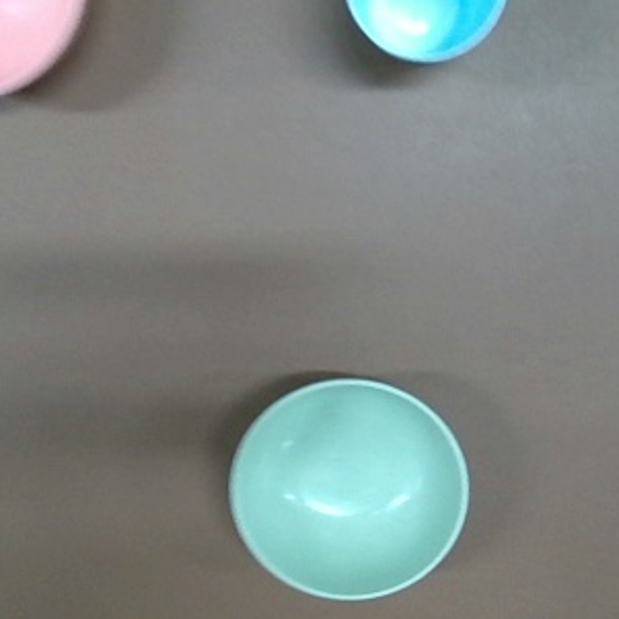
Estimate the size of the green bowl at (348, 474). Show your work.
Real size ≈ 14.0 cm
Edge pixels: (231, 489), (467, 489)
Size in the image = 467 − 231 = 236 px
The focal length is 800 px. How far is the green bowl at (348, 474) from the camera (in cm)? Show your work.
Distance from the camera = focal length × real size ÷ size in the image = 800 × 14.0 ÷ 236 = 47.5 cm
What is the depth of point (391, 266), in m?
0.48
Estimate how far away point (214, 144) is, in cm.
46.7
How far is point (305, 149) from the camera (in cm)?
46.7
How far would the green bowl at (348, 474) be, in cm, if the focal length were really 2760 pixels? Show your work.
Distance from the camera = focal length × real size ÷ size in the image = 2760 × 14.0 ÷ 236 = 163.7 cm
